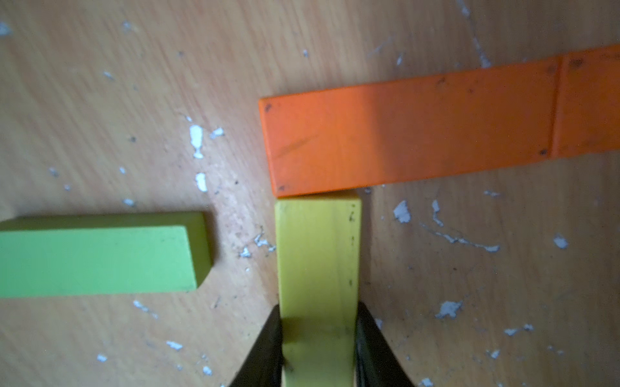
Prompt: How close are the fingertips to the yellow-green block near column 130, row 253, distance-wise?
Response: 7.4 centimeters

Prompt: In your own frame, how far and which ways do you need to move to touch the orange block near column 468, row 121?
Response: 4.7 centimeters right, then 7.6 centimeters up, then 0.6 centimeters forward

Prompt: Distance of the yellow block near column 317, row 221 from the gripper fingertips?
Response: 4.7 centimeters

